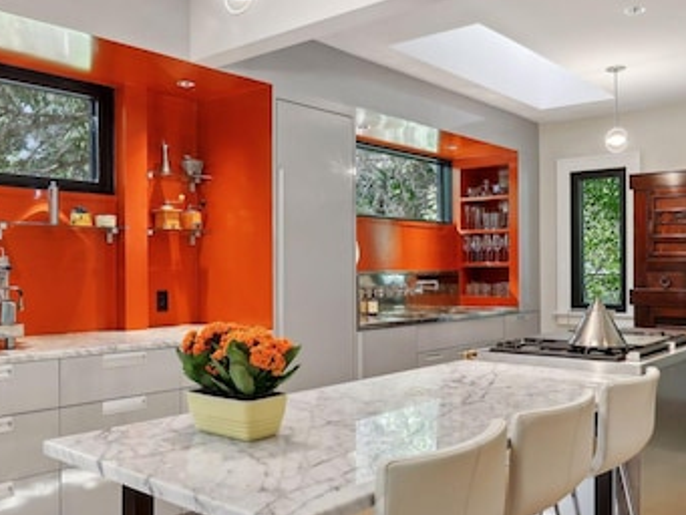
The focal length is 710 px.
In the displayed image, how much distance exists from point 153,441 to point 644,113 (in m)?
5.10

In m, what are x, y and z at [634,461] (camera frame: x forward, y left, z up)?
(2.51, -1.04, -0.72)

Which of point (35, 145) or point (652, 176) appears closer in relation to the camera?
point (35, 145)

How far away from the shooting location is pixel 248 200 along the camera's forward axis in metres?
3.90

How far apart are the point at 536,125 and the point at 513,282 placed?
4.53 feet

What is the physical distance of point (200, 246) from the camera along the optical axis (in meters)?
4.21

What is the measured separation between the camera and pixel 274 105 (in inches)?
149

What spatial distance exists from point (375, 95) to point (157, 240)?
5.20ft

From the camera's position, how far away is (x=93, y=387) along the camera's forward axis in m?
3.07

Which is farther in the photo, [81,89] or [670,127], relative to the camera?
[670,127]

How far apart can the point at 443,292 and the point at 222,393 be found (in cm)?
453

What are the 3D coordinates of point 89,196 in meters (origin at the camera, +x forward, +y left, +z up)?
(3.78, 1.33, 0.32)

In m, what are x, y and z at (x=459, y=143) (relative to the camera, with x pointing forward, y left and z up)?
(5.50, -0.90, 0.87)

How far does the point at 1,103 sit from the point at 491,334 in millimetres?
3696

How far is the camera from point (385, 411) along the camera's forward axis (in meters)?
1.97

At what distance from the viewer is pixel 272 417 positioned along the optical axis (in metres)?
1.67

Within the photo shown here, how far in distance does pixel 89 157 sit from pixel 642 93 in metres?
3.79

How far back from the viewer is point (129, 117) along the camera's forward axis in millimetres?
3833

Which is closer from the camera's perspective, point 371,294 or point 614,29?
point 614,29

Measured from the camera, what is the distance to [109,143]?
12.8 ft

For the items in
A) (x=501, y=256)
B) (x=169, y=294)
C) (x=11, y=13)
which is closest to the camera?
(x=11, y=13)

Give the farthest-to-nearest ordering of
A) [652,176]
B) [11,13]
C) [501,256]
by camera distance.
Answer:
[501,256]
[652,176]
[11,13]

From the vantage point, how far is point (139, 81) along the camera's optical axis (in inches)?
148
